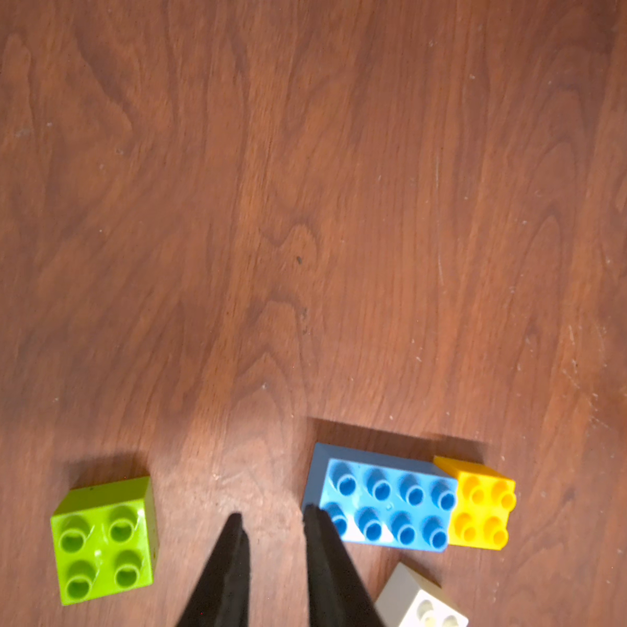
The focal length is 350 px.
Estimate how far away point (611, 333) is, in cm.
19.4
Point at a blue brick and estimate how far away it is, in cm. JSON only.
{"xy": [387, 499], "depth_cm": 14.6}
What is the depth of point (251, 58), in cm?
14.8
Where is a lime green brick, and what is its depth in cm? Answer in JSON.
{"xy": [105, 517], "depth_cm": 12.6}
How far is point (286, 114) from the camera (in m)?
0.15
